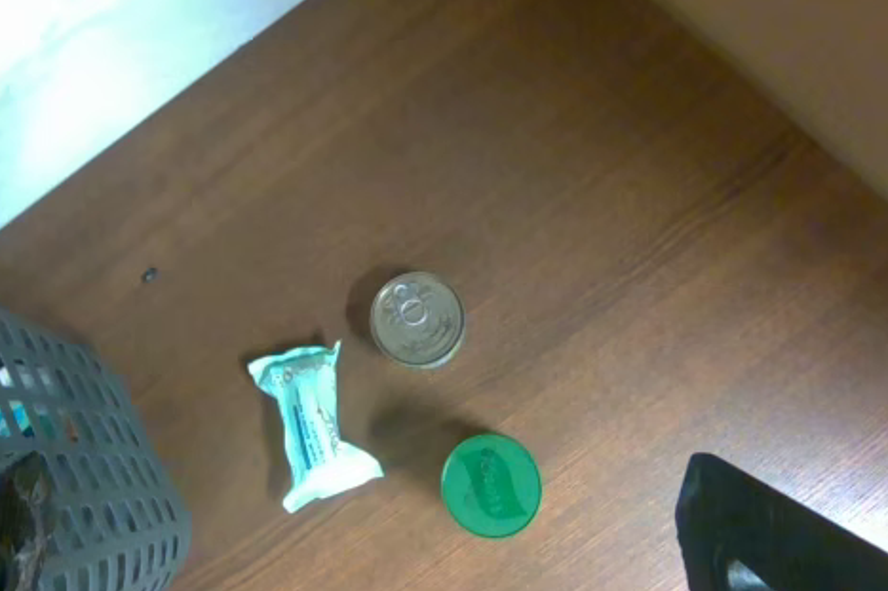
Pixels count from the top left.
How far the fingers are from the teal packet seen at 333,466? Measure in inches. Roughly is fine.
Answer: About 15 in
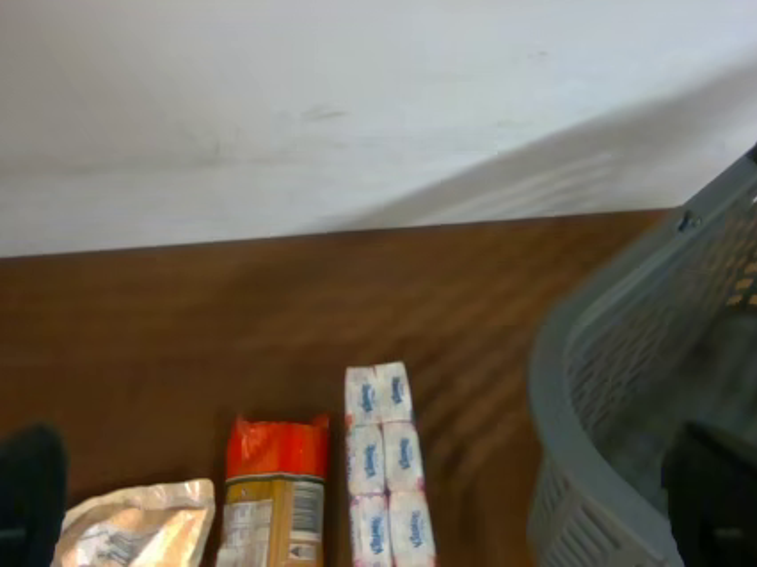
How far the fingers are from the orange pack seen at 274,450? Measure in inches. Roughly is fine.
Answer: About 17 in
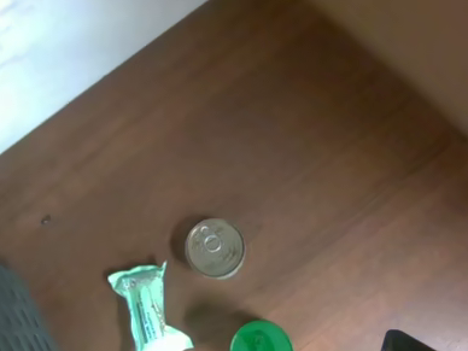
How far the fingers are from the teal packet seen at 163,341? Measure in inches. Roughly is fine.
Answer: About 15 in
